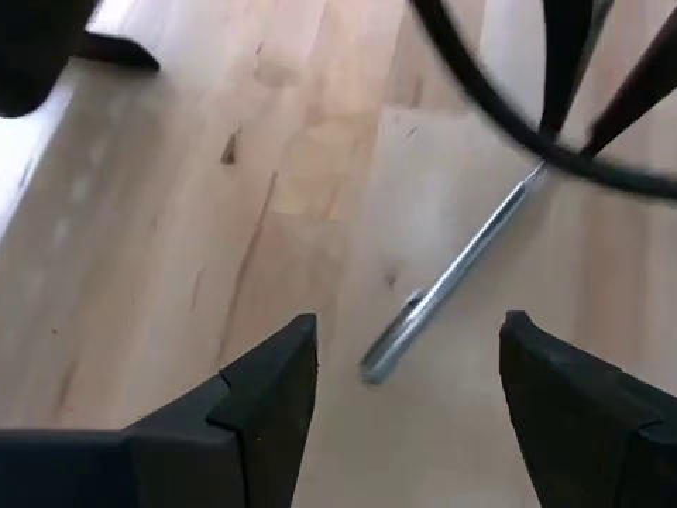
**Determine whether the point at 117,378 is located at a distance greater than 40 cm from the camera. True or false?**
false

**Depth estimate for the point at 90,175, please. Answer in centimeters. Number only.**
24.0

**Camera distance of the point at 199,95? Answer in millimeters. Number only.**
249

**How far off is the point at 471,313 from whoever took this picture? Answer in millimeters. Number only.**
196

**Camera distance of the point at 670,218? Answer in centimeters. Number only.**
19.8

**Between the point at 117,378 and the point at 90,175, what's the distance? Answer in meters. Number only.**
0.105

